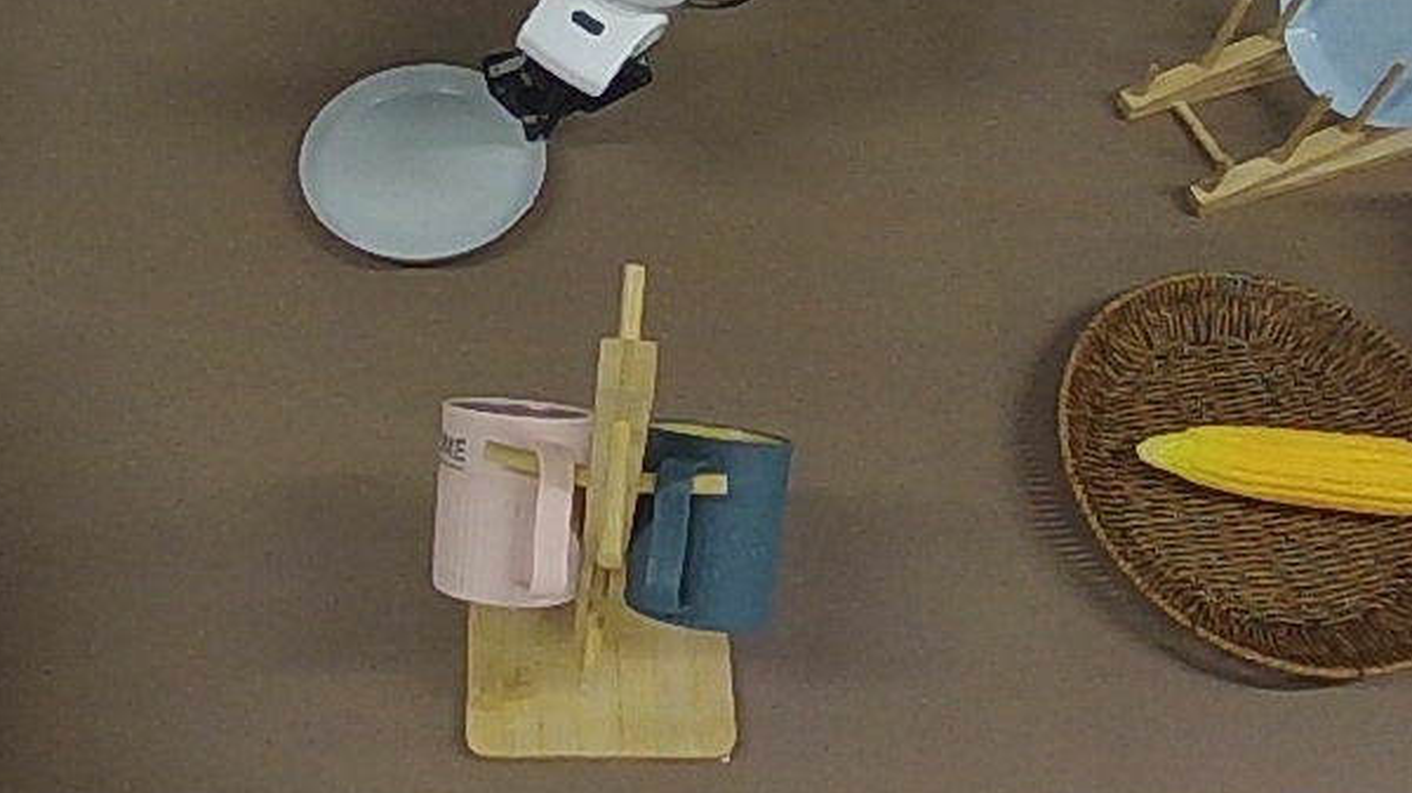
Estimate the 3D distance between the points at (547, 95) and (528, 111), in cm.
3.5
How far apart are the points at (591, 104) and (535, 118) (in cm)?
4.4
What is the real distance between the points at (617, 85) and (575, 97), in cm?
3.7
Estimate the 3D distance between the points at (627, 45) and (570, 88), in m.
0.139
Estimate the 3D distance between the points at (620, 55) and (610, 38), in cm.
1.2
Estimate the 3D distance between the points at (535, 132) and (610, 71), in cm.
20.1
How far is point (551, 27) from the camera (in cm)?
90.1
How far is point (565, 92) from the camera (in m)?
1.049
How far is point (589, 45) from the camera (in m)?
0.901
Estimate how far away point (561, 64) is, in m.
0.901
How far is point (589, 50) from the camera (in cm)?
90.1
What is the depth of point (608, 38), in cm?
90.6
